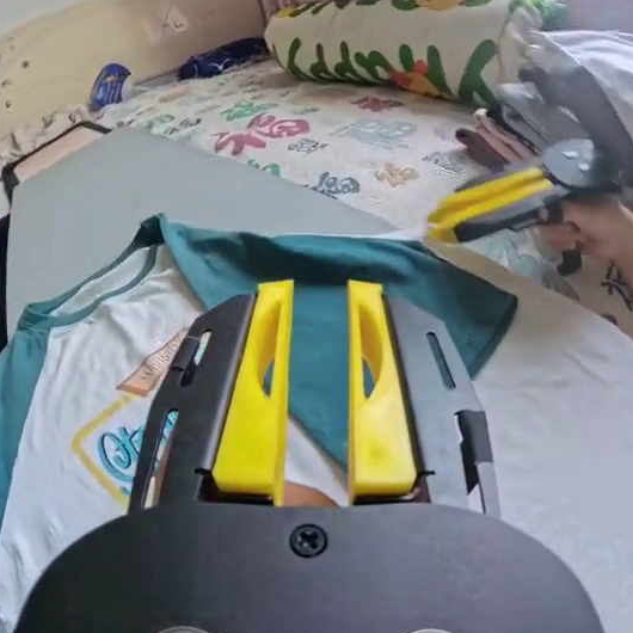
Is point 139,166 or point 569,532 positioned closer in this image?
point 569,532

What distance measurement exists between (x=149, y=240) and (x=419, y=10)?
4.765 ft

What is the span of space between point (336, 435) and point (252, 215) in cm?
53.4

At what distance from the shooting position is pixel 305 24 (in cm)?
144.0

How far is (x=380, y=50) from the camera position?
121.5cm

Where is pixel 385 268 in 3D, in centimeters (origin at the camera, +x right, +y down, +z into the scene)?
(11.7, -8.1, 55.8)

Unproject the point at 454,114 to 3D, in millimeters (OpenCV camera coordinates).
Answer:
(556, -791, 1108)

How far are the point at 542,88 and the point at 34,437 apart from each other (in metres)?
1.30

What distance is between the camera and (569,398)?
1.265 ft

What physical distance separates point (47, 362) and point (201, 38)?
3.57 m

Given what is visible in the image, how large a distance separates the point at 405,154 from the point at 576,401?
2.593 ft

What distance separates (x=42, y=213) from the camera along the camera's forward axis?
984 mm

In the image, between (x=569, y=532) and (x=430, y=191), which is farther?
(x=430, y=191)

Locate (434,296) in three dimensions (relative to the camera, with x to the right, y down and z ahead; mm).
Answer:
(188, -29, 516)

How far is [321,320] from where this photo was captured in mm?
515

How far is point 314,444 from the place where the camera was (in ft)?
1.31

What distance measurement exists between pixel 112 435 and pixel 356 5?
1.99 m

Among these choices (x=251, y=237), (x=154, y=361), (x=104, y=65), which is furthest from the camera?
(x=104, y=65)

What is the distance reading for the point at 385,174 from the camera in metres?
0.82

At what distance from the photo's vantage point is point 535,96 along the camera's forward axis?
2.057 ft

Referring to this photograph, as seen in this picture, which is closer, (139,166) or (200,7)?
(139,166)

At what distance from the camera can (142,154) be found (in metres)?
1.16

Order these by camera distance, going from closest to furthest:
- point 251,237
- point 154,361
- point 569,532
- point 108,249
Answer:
1. point 569,532
2. point 154,361
3. point 251,237
4. point 108,249
